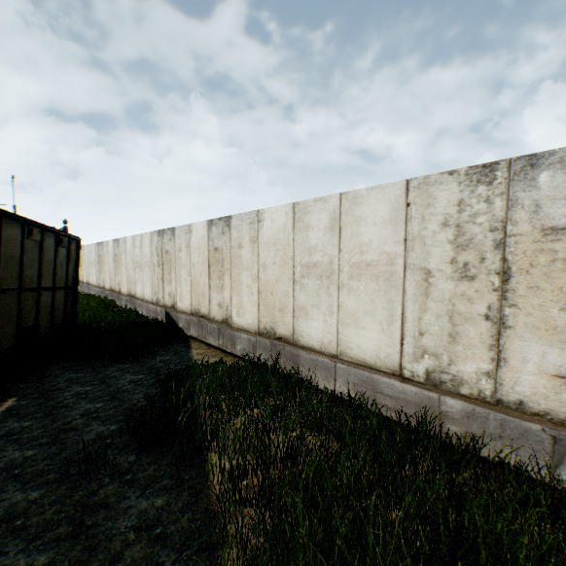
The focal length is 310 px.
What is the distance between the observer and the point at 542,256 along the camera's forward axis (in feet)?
11.1

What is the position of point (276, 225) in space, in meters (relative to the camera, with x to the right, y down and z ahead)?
(-0.14, -1.25, 6.77)

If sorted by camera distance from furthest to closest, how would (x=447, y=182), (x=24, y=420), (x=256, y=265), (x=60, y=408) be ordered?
(x=256, y=265) > (x=60, y=408) > (x=24, y=420) > (x=447, y=182)

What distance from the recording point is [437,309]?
426cm

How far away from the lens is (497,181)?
368cm

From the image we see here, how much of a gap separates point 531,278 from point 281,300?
14.3 feet

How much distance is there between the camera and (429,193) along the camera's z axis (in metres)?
4.29

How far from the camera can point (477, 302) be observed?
3.88m

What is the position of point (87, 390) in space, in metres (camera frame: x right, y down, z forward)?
(-3.94, 2.17, 6.26)

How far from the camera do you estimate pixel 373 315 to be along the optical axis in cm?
501

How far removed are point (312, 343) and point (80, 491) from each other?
13.3 ft

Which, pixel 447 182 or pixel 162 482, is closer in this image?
pixel 162 482

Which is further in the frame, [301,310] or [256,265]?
[256,265]

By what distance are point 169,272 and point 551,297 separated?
10781 millimetres

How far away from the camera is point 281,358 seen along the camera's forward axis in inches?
266

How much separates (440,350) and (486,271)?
1.21 metres

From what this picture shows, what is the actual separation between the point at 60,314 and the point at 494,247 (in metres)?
11.0

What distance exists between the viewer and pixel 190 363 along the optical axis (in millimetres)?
7334

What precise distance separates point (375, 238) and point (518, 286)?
78.9 inches

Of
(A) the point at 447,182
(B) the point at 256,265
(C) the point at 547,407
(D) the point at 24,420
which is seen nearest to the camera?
(C) the point at 547,407

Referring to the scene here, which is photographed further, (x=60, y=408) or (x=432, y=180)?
(x=60, y=408)

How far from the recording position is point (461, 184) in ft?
13.1

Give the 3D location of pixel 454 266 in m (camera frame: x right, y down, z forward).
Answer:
(2.25, -0.21, 4.07)
